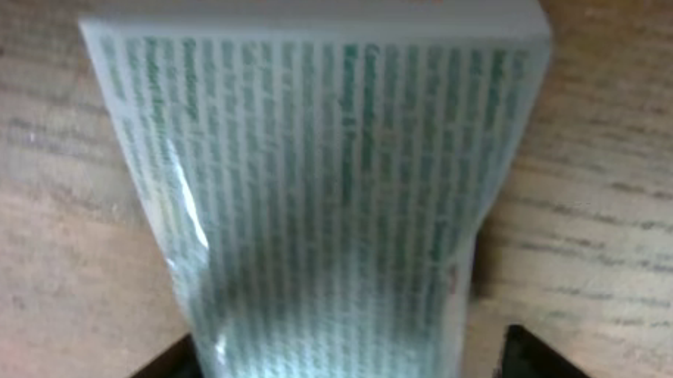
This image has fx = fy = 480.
Input: How far away does the white-and-green carton at (x=317, y=212) sit from the point where this was shot?
Output: It's roughly 0.063 meters from the lens.
Input: Report the depth value at the spot at (x=56, y=28).
Output: It's about 0.085 meters away.
Input: How far back from the lens is the spot at (x=256, y=252)?
Output: It's 0.068 meters away.
Input: From the camera's point of view, which is nearer: the spot at (x=27, y=275) or the spot at (x=432, y=268)?
Output: Looks like the spot at (x=432, y=268).
Input: Is the spot at (x=46, y=205) more distant from the camera than 0.2 meters? Write 1 for yes and 0 for no.
Output: 0
